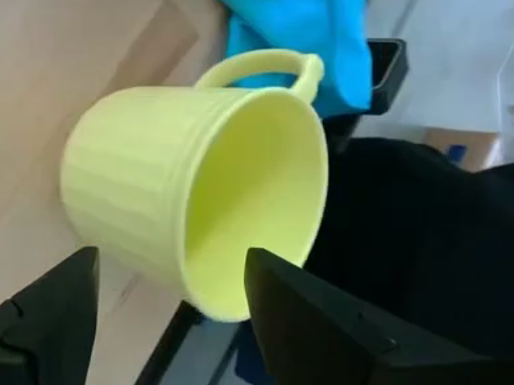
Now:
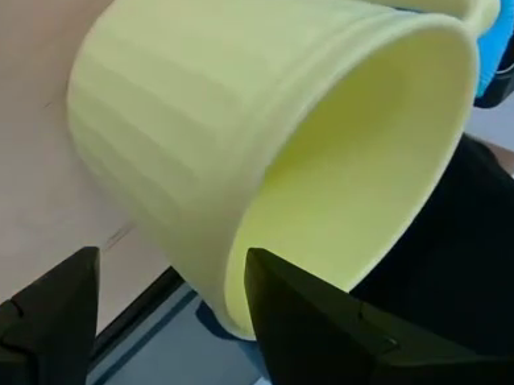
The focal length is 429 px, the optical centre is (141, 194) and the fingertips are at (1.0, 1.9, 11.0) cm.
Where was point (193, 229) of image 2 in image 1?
[162, 253]
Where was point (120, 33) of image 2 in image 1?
[85, 144]
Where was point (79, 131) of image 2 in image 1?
[73, 216]
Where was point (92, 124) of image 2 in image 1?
[79, 207]
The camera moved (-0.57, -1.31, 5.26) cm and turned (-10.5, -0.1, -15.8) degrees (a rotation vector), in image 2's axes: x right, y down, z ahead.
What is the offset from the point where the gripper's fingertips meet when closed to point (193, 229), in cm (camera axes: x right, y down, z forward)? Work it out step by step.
In image 1: (162, 253)
Lens distortion: small
Without the rotation = (162, 253) rotated by (10.5, 0.1, 15.8) degrees = (157, 179)
Disparity in y = 179 − 229 = -50 px
Pixels from centre = 179 − 194 = -15 px
Depth = (focal length × move down − pixels from centre × move ahead) / disparity = (429 × (-1.31) − (-15) × 5.26) / (-50) = (-561.99 − (-78.9)) / (-50) = -483.09 / (-50) = 9.7 cm
Right of the camera = (x − centre x) × depth / focal length = (193 − 141) × 9.7 / 429 = 1.2 cm
Down from the camera = (y − centre y) × depth / focal length = (229 − 194) × 9.7 / 429 = 0.8 cm
Offset = (right, down, depth) − fingertips = (1.2, 0.8, 9.7) − (1.0, 1.9, 11.0) = (0.2, -1.1, -1.3) cm
Between the fingers? maybe
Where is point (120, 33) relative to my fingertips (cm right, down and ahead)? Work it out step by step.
In image 1: (85, 144)
Lens distortion: small
Without the rotation = (85, 144) rotated by (10.5, 0.1, 15.8) degrees = (111, 49)
Disparity in y = 49 − 33 = 16 px
Pixels from centre = 49 − 194 = -145 px
Depth = (focal length × move down − pixels from centre × move ahead) / disparity = (429 × (-1.31) − (-145) × 5.26) / 16 = (-561.99 − (-762.7)) / 16 = 200.71 / 16 = 12.5 cm
Right of the camera = (x − centre x) × depth / focal length = (120 − 141) × 12.5 / 429 = -0.6 cm
Down from the camera = (y − centre y) × depth / focal length = (33 − 194) × 12.5 / 429 = -4.7 cm
Offset = (right, down, depth) − fingertips = (-0.6, -4.7, 12.5) − (1.0, 1.9, 11.0) = (-1.6, -6.6, 1.5) cm
Between the fingers? no
